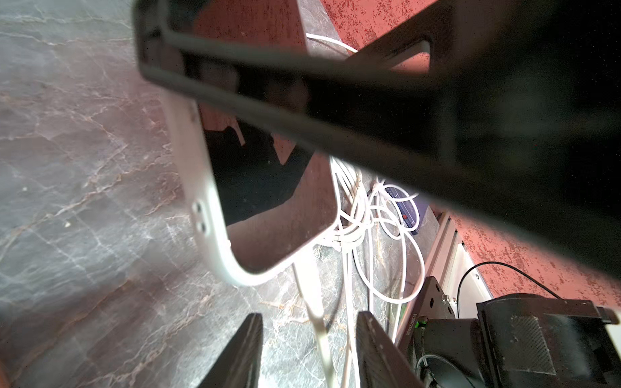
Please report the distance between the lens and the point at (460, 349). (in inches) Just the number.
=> 8.6
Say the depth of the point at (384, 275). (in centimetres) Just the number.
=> 28.0
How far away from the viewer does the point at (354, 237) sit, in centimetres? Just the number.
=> 23.6
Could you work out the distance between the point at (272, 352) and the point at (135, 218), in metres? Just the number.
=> 0.126
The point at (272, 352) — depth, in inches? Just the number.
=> 6.4
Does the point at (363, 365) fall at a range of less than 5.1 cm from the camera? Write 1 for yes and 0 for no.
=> 0
